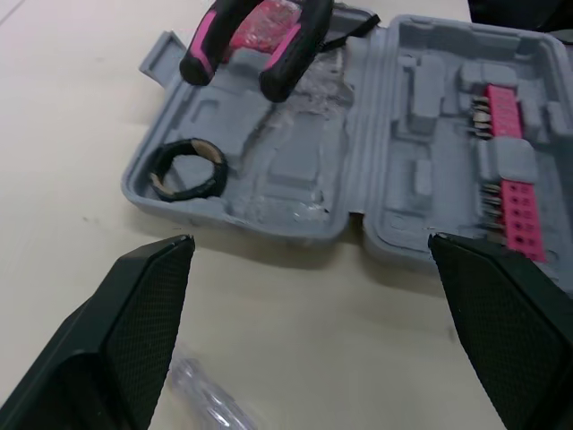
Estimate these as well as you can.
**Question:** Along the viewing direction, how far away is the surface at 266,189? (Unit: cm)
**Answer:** 20.0 centimeters.

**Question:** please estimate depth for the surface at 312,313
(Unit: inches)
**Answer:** 7.1 inches.

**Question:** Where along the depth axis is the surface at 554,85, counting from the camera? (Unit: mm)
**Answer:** 230 millimeters.

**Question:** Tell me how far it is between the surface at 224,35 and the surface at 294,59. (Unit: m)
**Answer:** 0.040 meters.

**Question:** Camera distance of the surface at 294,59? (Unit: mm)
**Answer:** 165 millimeters.

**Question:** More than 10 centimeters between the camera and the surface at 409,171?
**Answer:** Yes.

